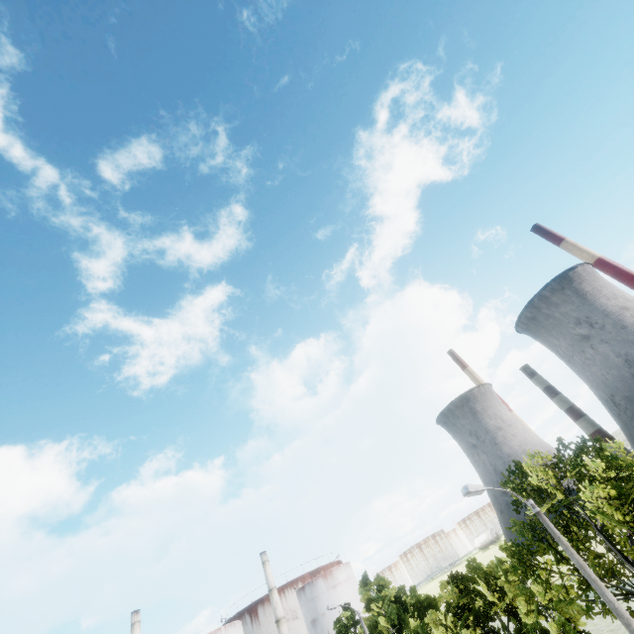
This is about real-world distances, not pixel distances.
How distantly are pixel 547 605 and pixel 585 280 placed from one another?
83.4 meters

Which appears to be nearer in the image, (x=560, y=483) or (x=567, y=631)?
(x=560, y=483)

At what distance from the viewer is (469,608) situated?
22062 mm

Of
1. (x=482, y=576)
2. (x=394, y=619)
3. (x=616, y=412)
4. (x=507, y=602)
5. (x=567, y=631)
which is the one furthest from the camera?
(x=616, y=412)

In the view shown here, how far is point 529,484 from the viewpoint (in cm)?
1622

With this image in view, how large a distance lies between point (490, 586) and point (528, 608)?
512cm

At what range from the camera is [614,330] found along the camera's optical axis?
70.9 meters

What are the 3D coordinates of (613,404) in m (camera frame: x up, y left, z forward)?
(-19.62, -66.39, 70.94)

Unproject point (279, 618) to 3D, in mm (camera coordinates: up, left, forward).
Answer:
(-56886, 7006, 59781)

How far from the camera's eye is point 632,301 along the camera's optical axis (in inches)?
2886

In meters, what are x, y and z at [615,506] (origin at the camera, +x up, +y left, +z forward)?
(-8.06, -12.68, 13.46)

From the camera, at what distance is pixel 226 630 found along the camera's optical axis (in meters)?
57.5

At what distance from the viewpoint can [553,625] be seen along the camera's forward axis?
17.9m

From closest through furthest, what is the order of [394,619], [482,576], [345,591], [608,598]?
1. [608,598]
2. [482,576]
3. [394,619]
4. [345,591]

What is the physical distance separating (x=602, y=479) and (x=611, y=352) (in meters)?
76.6

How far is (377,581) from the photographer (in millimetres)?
31766

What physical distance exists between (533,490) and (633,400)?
74450 mm

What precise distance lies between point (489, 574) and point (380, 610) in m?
12.9

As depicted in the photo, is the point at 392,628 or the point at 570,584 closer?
the point at 570,584

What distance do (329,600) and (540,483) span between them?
6883 cm

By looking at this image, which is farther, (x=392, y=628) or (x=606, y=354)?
(x=606, y=354)

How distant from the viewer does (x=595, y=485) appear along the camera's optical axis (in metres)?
13.6

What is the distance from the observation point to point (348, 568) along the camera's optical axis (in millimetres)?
68938
